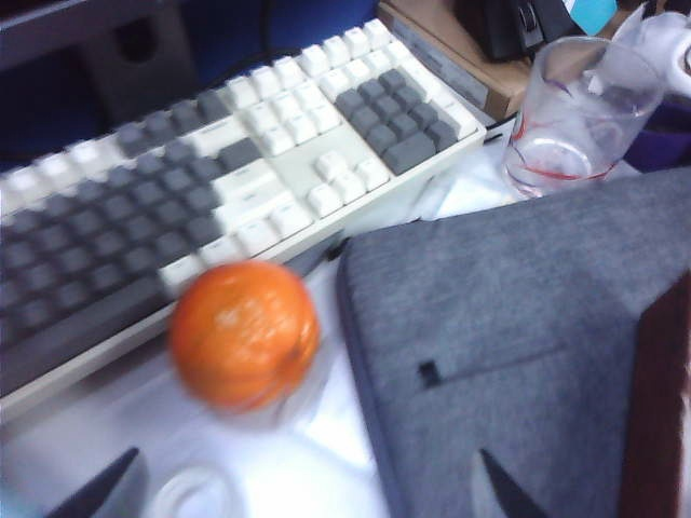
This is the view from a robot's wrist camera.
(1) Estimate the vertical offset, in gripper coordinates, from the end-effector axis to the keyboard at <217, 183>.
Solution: Down 0.028 m
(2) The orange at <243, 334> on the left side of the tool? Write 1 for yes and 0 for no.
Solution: 1
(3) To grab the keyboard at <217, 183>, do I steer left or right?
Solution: Left
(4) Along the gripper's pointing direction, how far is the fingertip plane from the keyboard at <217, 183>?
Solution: 0.226 m
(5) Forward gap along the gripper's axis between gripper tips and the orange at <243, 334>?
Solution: 0.117 m
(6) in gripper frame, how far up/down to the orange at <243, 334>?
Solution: Down 0.061 m
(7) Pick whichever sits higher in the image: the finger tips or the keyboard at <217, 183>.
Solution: The keyboard at <217, 183>
